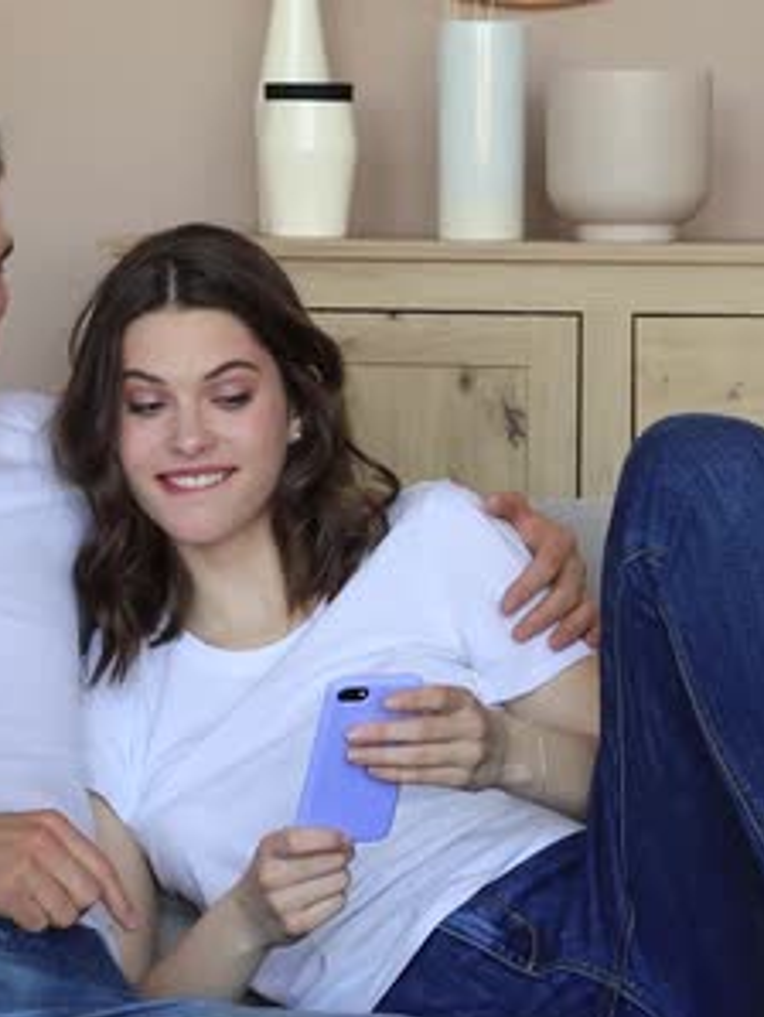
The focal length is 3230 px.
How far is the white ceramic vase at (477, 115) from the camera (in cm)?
376.0
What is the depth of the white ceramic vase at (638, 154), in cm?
374.2
